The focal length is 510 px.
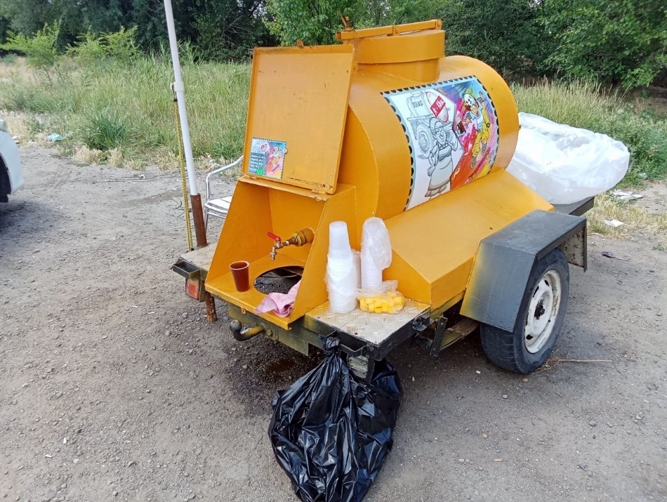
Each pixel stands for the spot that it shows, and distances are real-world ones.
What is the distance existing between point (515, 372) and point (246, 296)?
5.82 feet

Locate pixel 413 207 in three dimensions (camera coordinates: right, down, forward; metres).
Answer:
(0.47, -0.26, 3.02)

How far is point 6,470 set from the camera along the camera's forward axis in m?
2.67

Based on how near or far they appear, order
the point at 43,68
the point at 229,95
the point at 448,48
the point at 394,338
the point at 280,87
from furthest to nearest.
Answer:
the point at 448,48 → the point at 43,68 → the point at 229,95 → the point at 280,87 → the point at 394,338

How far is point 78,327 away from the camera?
3.92 m

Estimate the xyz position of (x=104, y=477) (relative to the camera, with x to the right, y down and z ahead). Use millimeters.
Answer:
(-1175, 1159, 2609)

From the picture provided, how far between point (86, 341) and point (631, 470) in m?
3.55

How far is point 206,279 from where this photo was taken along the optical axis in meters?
3.08

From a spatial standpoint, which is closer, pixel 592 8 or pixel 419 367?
pixel 419 367

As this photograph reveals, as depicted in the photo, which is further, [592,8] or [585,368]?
[592,8]

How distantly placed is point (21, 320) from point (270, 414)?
93.6 inches

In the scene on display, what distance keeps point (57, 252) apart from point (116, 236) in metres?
0.60

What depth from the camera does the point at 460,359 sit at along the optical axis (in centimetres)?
346

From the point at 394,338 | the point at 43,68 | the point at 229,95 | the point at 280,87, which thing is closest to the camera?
the point at 394,338

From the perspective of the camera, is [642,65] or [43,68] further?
[43,68]

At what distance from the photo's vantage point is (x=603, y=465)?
2.60 m

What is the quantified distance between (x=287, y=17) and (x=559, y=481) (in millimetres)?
11045

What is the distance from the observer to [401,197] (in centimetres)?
282

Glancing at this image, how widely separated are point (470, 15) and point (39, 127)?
43.8ft

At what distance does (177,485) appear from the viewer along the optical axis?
100 inches

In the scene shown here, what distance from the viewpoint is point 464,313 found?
2941 millimetres

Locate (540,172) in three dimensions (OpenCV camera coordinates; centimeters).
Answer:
(180, -68, 443)

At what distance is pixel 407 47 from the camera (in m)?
3.07
